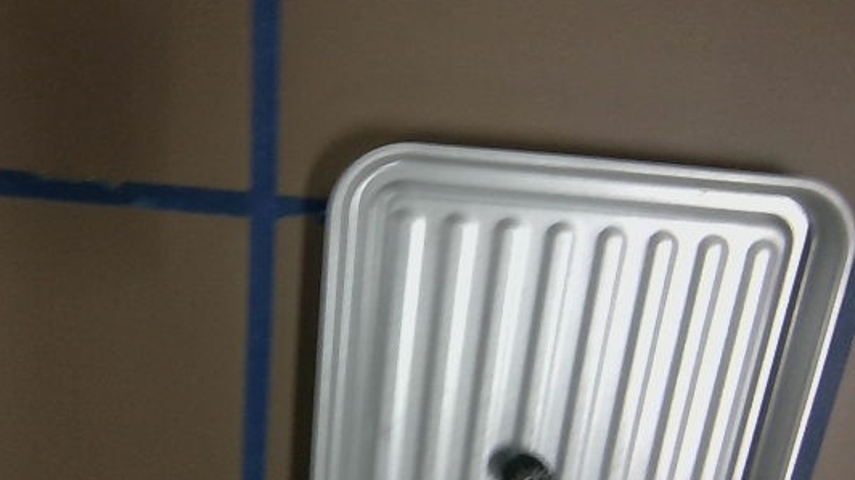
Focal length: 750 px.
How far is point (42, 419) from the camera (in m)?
0.30
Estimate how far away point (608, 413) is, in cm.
31.2
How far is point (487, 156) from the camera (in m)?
0.27
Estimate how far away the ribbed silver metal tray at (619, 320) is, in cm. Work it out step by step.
Physical size ≈ 20.0 cm
Opposite edges: (319, 361), (805, 413)
Size in the image = sqrt((805 - 319)^2 + (413 - 361)^2) = 489 px
Distance = focal length * physical size / size in the image = 750 * 20.0 / 489 = 30.7 cm
